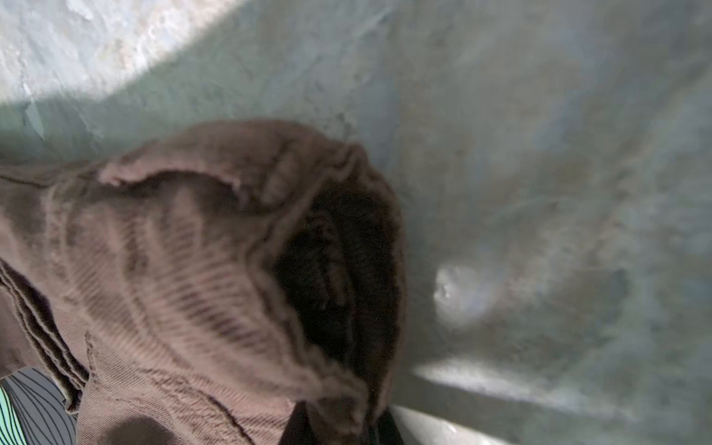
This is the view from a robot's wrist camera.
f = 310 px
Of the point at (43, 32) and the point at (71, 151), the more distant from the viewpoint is the point at (71, 151).
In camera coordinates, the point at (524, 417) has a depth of 75 millimetres.
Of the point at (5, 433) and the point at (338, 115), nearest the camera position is the point at (338, 115).
